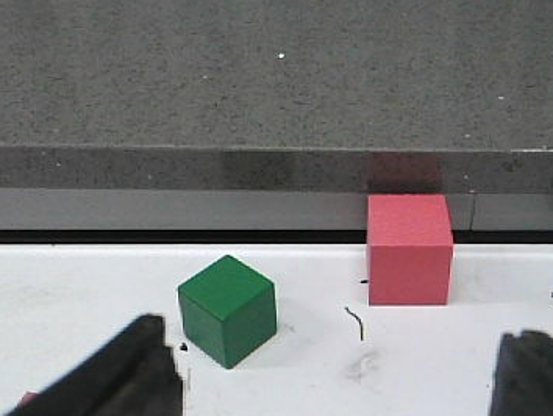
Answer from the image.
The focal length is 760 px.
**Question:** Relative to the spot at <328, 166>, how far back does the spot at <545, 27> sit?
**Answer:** Roughly 0.137 meters.

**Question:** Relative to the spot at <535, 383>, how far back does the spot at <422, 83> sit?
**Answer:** Roughly 0.543 meters.

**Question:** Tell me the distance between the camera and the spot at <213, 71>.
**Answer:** It's roughly 0.672 meters from the lens.

